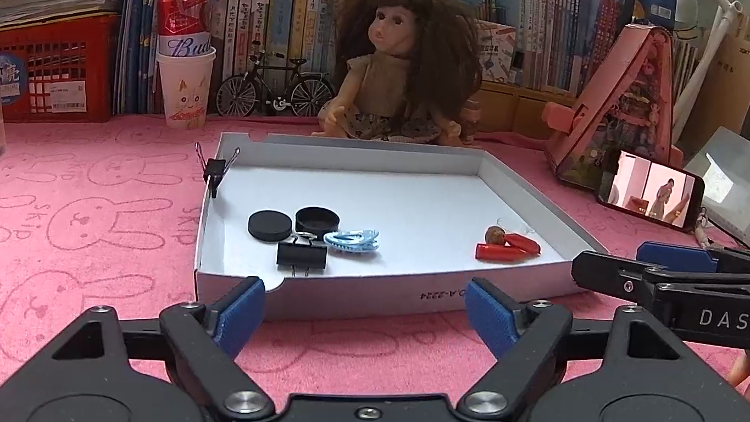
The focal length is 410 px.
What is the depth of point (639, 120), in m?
0.47
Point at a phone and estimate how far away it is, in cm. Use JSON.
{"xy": [638, 186], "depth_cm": 45.8}
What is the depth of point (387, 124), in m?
0.53
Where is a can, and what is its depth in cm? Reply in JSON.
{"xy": [183, 7], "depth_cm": 40.8}
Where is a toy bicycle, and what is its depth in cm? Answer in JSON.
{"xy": [244, 94], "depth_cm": 54.6}
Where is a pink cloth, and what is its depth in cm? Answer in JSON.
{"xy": [85, 216], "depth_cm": 27.2}
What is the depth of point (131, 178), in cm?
34.0
